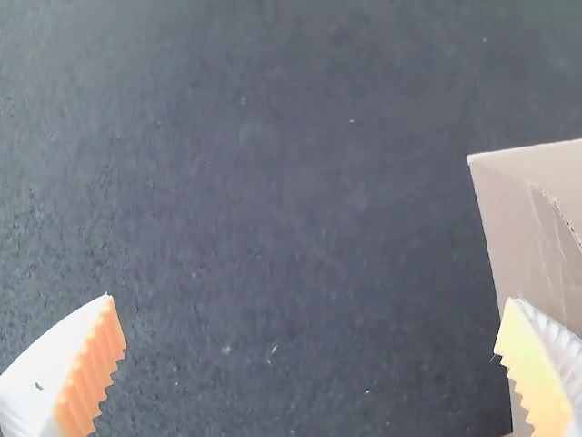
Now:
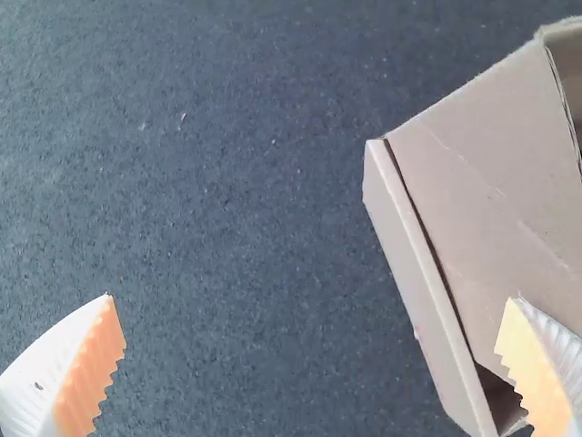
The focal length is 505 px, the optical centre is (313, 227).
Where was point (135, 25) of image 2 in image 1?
[224, 222]
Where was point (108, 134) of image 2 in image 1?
[186, 347]
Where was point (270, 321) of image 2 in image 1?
out of view
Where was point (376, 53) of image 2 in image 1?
[477, 306]
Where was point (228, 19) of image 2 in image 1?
[331, 244]
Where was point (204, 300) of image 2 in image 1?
out of view
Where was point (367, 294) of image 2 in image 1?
out of view
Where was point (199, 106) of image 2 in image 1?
[292, 341]
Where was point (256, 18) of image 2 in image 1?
[361, 249]
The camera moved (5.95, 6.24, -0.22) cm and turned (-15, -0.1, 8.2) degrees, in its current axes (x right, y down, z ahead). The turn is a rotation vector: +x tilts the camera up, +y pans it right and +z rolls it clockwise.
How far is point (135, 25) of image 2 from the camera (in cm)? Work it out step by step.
In image 1: (224, 222)
Lens distortion: too large to triangulate
Depth by eye ≈ 28.9 cm
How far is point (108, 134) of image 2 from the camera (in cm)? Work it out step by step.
In image 1: (186, 347)
Lens distortion: too large to triangulate
Depth by eye ≈ 28.0 cm
